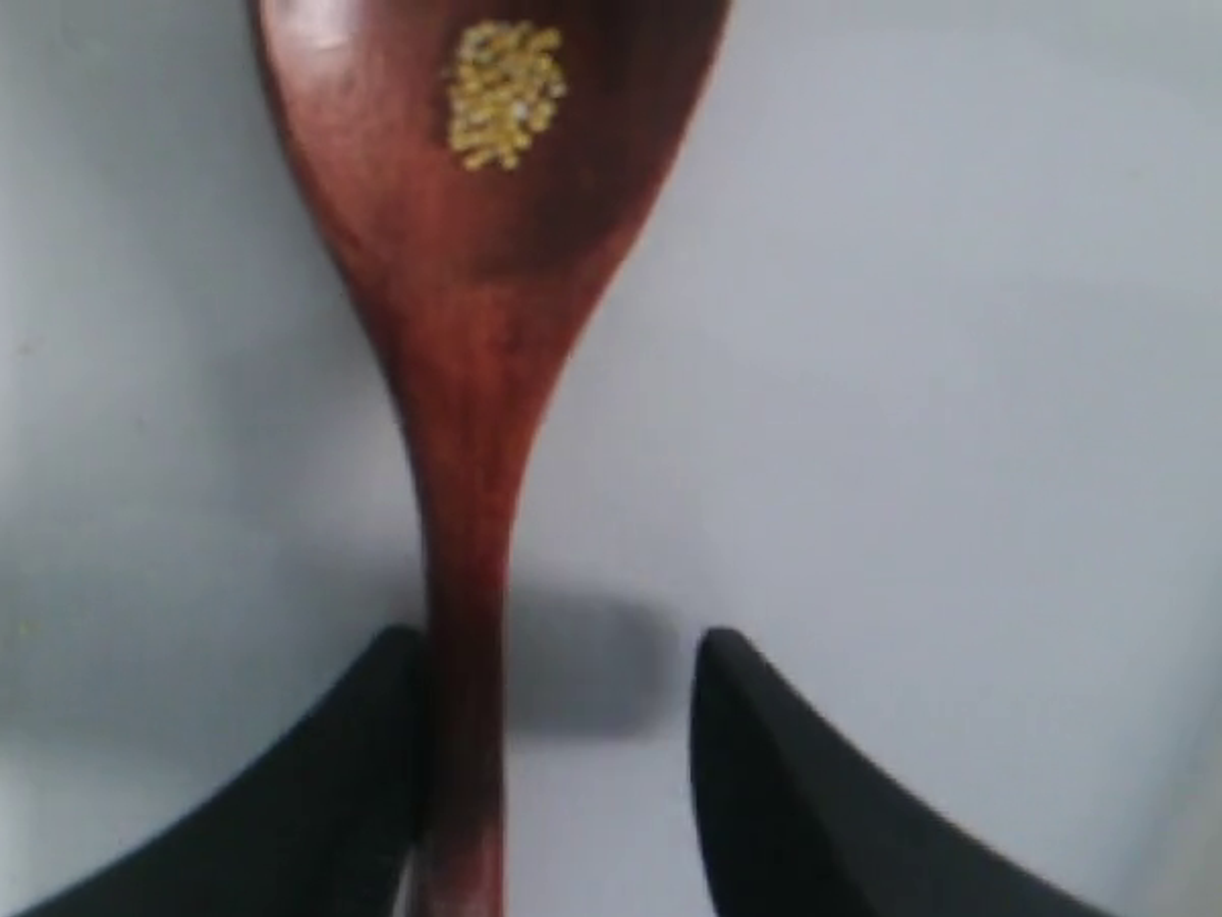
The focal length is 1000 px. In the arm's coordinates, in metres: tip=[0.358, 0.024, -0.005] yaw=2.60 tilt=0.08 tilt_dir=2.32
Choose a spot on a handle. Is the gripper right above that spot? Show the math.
Handle: pixel (465, 612)
Where the gripper would land: (558, 681)
Gap right in the picture: about -0.011 m
Gap up in the picture: about 0.020 m
Picture right, in the arm's axes = (cos(yaw), sin(yaw)) = (cos(2.60), sin(2.60)) = (-0.857, 0.516)
Picture up, in the arm's axes = (-sin(yaw), cos(yaw)) = (-0.516, -0.857)
Move = gap right * picture right + gap up * picture up = -0.011 * (-0.857, 0.516) + 0.020 * (-0.516, -0.857) = (-0.001, -0.023) m
New position = tip + move = (0.358, 0.024) + (-0.001, -0.023) = (0.357, 0.001) m
Length of the move = sqrt((-0.001)^2 + (-0.023)^2) = 0.023 m
Lined up (within 0.02 m)? 0.023 >= 0.02, so no
